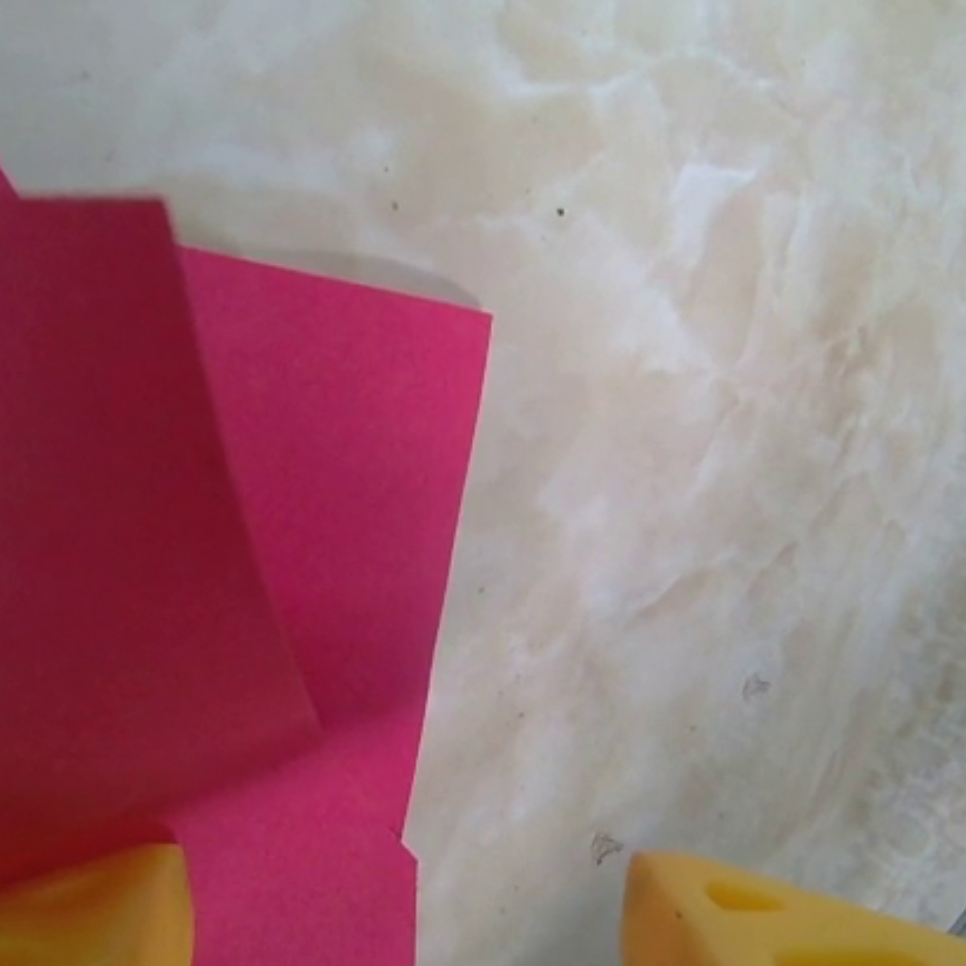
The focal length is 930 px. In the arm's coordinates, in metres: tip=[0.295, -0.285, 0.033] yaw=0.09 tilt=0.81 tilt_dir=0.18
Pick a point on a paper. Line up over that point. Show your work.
Paper: at (346, 384)
Where the gripper would land: (323, 835)
Offset right in the picture ≈ 0.006 m
Offset up in the picture ≈ 0.049 m
Picture right, in the arm's axes = (cos(yaw), sin(yaw)) = (cos(0.09), sin(0.09)) = (0.996, 0.090)
Picture up, in the arm's axes = (-sin(yaw), cos(yaw)) = (-0.090, 0.996)
Move = offset right * picture right + offset up * picture up = 0.006 * (0.996, 0.090) + 0.049 * (-0.090, 0.996) = (0.002, 0.049) m
New position = tip + move = (0.295, -0.285) + (0.002, 0.049) = (0.297, -0.236) m
Distance to move = sqrt(0.002^2 + 0.049^2) = 0.049 m
Already lined up (within 0.02 m)? 0.049 >= 0.02, so no
